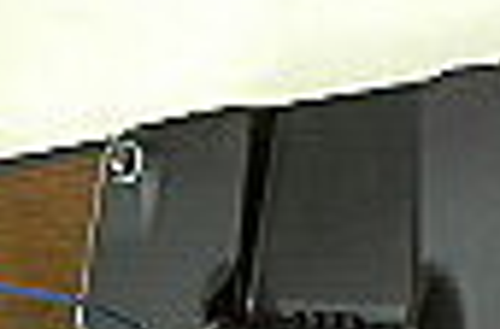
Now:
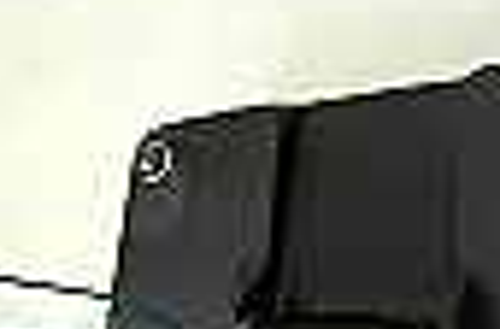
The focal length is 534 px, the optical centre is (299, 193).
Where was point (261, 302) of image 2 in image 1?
[232, 302]
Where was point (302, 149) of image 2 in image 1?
[273, 150]
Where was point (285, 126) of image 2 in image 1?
[255, 126]
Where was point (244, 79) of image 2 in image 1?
[219, 78]
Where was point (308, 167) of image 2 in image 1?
[279, 167]
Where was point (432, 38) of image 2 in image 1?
[404, 38]
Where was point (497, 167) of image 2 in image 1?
[460, 167]
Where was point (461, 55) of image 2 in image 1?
[433, 56]
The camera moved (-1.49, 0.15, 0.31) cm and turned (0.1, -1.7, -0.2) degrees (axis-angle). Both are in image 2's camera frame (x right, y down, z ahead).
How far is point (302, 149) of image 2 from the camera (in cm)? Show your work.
Same point in image 1: (273, 150)
Lens distortion: small
With the camera's turn undone = (273, 150) rotated by (-0.1, 1.7, 0.2) degrees = (289, 151)
Disparity in x = 289 - 302 = -13 px
Pixels from centre = 289 - 299 = -10 px
Depth = (focal length × move right - pixels from centre × move ahead) / disparity = (534 × (-1.49) - (-10) × 0.31) / (-13) = (-795.66 - (-3.1)) / (-13) = -792.56 / (-13) = 61.0 cm
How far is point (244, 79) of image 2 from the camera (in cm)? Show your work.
Same point in image 1: (219, 78)
Lens distortion: small
With the camera's turn undone = (219, 78) rotated by (-0.1, 1.7, 0.2) degrees = (236, 79)
Disparity in x = 236 - 244 = -8 px, too small to triangulate
Estimated depth ≈ 96.7 cm
